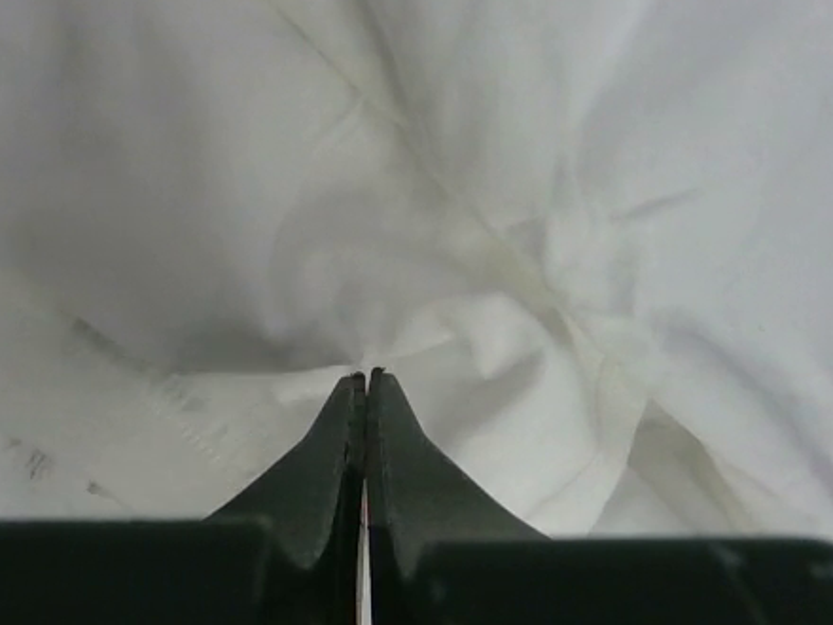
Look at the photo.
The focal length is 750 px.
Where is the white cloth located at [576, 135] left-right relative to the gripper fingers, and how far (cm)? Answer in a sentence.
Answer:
The horizontal offset in the image from the tool tip to the white cloth is 4.2cm to the right.
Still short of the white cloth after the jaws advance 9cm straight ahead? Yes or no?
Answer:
No
